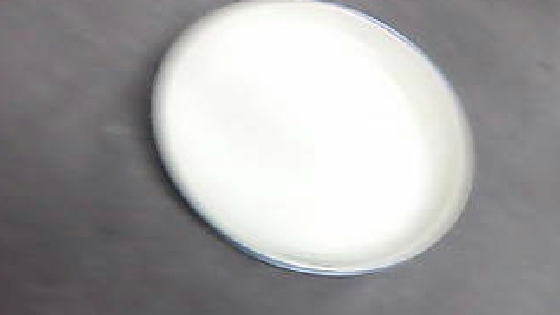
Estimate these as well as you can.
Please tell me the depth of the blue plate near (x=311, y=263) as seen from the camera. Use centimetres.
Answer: around 48.0 centimetres
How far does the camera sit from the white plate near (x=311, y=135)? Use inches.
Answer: around 20.6 inches
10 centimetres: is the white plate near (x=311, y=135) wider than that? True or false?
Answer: true
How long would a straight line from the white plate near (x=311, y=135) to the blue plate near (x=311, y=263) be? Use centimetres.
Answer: around 9.1 centimetres
